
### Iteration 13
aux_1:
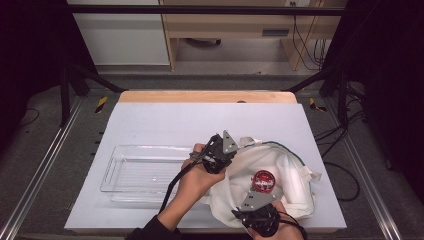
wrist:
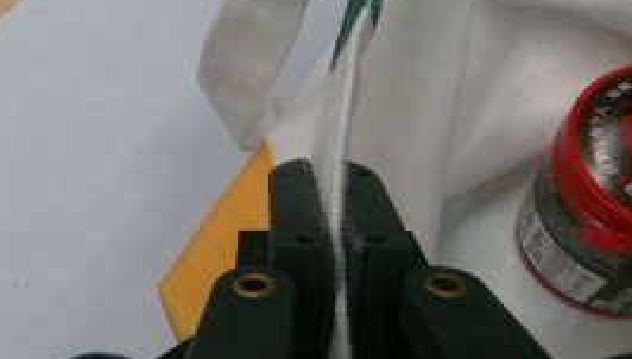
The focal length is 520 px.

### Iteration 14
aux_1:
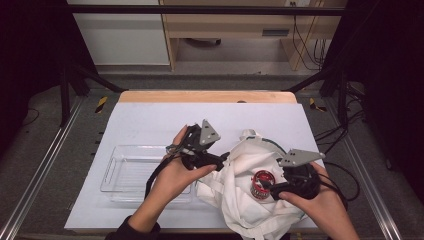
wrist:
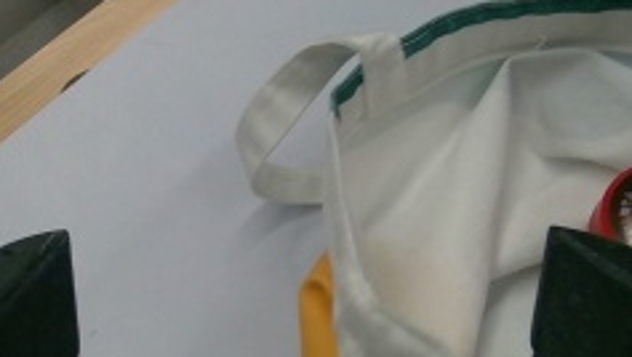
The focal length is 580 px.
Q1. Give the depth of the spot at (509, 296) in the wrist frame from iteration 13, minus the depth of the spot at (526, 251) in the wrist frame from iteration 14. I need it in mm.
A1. -65 millimeters.

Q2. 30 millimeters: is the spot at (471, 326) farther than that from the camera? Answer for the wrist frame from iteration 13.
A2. Yes.

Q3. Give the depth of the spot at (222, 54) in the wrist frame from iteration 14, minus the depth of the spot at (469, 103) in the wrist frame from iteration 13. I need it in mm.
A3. 208 millimeters.

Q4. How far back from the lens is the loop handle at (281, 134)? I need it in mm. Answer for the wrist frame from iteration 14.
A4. Approx. 280 millimeters.

